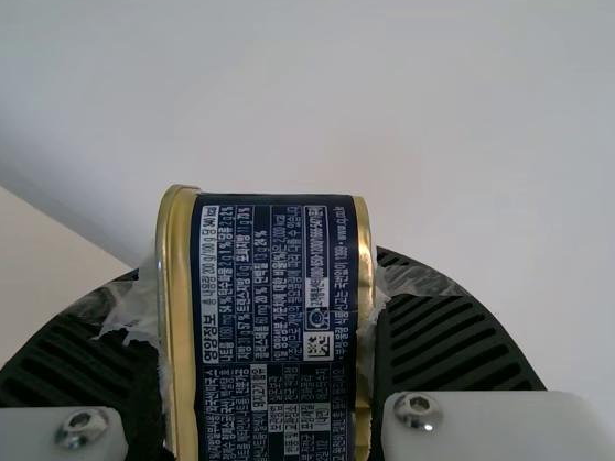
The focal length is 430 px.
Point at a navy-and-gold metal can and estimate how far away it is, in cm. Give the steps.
Location: (267, 273)
Edge pixels: (165, 350), (356, 350)
Size in the image = 356 - 165 = 191 px
True size ≈ 4.3 cm
Distance = focal length · true size / size in the image = 430 · 4.3 / 191 = 9.7 cm
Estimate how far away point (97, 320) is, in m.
0.09
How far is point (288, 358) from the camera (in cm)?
10.0
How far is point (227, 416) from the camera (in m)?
0.10
